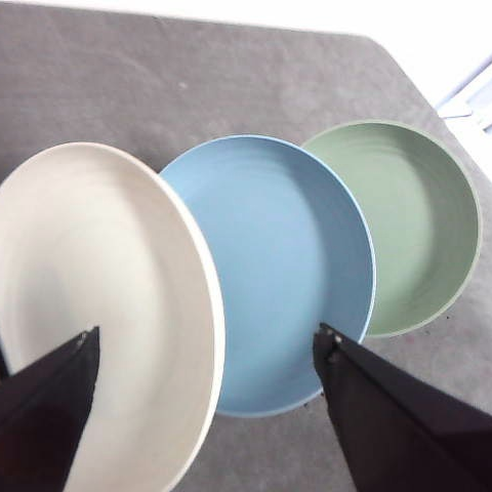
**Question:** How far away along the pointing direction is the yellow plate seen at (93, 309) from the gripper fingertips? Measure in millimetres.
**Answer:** 142 millimetres.

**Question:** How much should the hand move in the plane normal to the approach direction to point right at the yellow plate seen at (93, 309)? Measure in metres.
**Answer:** Left by 0.071 metres and down by 0.066 metres.

